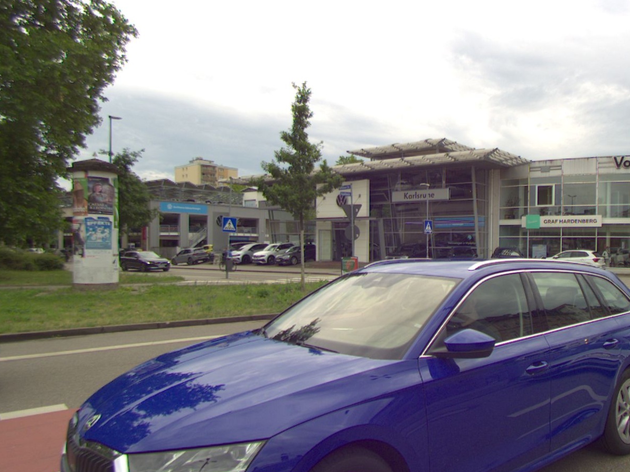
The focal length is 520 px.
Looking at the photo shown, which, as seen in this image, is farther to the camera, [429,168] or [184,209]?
[184,209]

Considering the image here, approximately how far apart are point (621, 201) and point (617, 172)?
9.98 feet

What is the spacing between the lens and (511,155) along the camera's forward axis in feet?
106

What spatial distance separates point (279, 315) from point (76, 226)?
16162 millimetres

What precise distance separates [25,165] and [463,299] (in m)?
27.8

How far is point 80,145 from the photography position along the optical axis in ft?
88.7

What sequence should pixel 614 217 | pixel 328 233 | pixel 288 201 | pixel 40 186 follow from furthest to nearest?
pixel 328 233
pixel 614 217
pixel 40 186
pixel 288 201

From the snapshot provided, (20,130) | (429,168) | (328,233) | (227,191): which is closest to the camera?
(20,130)

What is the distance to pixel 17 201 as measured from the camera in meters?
25.2

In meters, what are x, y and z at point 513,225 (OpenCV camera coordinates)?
(14.55, -0.77, 37.02)

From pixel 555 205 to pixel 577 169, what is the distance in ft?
9.85

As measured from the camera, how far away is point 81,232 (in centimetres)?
1801

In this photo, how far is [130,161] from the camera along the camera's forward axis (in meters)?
25.8

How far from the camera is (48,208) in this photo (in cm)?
2612

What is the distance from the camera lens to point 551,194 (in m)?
37.5

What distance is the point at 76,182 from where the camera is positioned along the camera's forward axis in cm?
1807

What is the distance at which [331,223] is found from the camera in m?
42.3

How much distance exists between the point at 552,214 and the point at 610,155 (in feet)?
16.4

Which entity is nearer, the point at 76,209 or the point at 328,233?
the point at 76,209

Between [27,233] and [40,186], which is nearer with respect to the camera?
[27,233]

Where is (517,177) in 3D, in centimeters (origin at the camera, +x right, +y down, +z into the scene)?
(1456, -402, 3633)

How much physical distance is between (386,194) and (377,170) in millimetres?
2328

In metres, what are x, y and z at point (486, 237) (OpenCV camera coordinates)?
(12.42, 0.05, 36.69)
